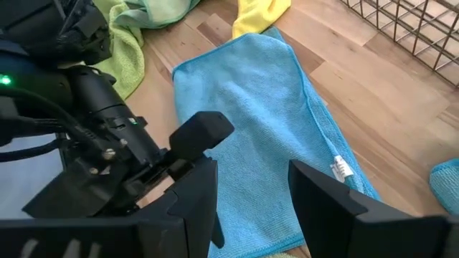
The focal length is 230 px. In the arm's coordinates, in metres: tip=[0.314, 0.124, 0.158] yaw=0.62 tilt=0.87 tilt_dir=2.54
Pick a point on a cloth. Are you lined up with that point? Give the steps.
Cloth: pixel (443, 180)
Where the gripper would land, going straight down: (303, 208)
Error right in the image ≈ 0.129 m
Error up in the image ≈ 0.020 m
Image right, in the arm's axes = (cos(yaw), sin(yaw)) = (cos(0.62), sin(0.62)) = (0.814, 0.581)
Image up, in the arm's axes = (-sin(yaw), cos(yaw)) = (-0.581, 0.814)
Move = error right · image right + error up · image up = 0.129 · (0.814, 0.581) + 0.020 · (-0.581, 0.814) = (0.093, 0.091) m
Goal = tip + move = (0.314, 0.124) + (0.093, 0.091) = (0.407, 0.215) m
Length of the move = √(0.093² + 0.091²) = 0.130 m
Lined up (within 0.02 m)? 0.130 ≥ 0.02, so no
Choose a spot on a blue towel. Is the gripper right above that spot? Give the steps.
Blue towel: pixel (244, 81)
Where the gripper would land, going straight down: (303, 208)
Error right in the image ≈ -0.060 m
Error up in the image ≈ 0.176 m
Image right, in the arm's axes = (cos(yaw), sin(yaw)) = (cos(0.62), sin(0.62)) = (0.814, 0.581)
Image up, in the arm's axes = (-sin(yaw), cos(yaw)) = (-0.581, 0.814)
Move = error right · image right + error up · image up = -0.060 · (0.814, 0.581) + 0.176 · (-0.581, 0.814) = (-0.151, 0.108) m
Goal = tip + move = (0.314, 0.124) + (-0.151, 0.108) = (0.163, 0.232) m
Length of the move = √((-0.151)² + 0.108²) = 0.186 m
Lined up (within 0.02 m)? 0.186 ≥ 0.02, so no
